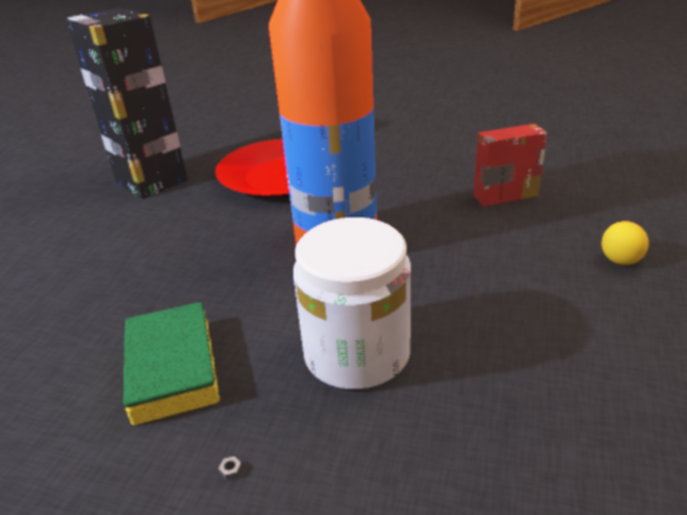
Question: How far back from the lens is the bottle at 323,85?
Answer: The camera is 49.2 cm from the bottle at 323,85.

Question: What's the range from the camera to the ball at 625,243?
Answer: Maybe 55.1 cm.

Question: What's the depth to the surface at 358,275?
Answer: Its depth is about 40.6 cm.

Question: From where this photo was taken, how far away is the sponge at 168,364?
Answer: That's 46.9 cm.

